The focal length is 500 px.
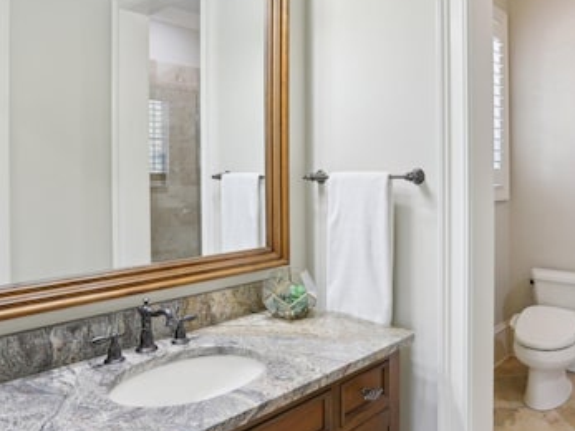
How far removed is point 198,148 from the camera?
1.64 meters

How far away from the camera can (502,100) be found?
116 inches

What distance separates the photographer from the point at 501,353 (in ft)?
10.2

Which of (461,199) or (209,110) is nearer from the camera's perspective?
(461,199)

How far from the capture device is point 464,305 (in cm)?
143

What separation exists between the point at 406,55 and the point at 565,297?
2.02 m

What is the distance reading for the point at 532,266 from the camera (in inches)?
119

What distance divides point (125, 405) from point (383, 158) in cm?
98

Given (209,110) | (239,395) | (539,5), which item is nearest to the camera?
(239,395)

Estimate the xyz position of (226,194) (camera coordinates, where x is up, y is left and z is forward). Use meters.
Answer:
(0.08, 0.20, 1.71)

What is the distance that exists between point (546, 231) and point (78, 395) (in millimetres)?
2745

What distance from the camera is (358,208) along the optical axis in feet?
5.25

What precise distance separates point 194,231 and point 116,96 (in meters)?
0.46

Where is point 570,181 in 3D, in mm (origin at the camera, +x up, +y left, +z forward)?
(204, -1730, 2810)

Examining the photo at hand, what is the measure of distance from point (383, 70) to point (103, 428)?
3.98 feet

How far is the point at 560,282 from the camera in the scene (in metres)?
2.76

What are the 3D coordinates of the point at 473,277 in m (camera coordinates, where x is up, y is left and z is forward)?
(-0.18, -0.55, 1.42)

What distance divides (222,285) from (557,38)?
2.51 m

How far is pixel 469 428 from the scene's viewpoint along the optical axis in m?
1.49

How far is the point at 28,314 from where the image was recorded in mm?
1291

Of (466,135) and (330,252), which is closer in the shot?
(466,135)

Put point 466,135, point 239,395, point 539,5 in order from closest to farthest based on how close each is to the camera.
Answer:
1. point 239,395
2. point 466,135
3. point 539,5

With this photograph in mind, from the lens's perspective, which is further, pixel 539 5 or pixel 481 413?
pixel 539 5
